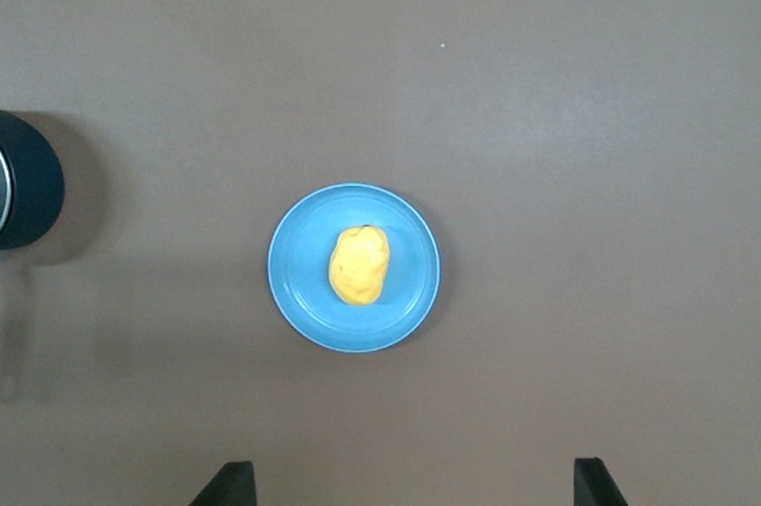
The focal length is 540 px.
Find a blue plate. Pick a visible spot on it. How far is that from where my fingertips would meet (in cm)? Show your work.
Where the fingertips would meet: pixel (415, 469), depth ≈ 16.4 cm
Blue plate: pixel (305, 235), depth ≈ 62.9 cm
Forward = object depth − fingertip depth = 62.9 − 16.4 = 46.5 cm
Right of the fingertips ≈ -15.8 cm
Down from the fingertips ≈ -10.2 cm
Total distance = √(forward² + right² + down²) = √(46.5² + (-15.8)² + (-10.2)²) = 50.2 cm
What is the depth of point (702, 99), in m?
0.617
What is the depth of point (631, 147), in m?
0.625
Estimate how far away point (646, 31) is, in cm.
60.3
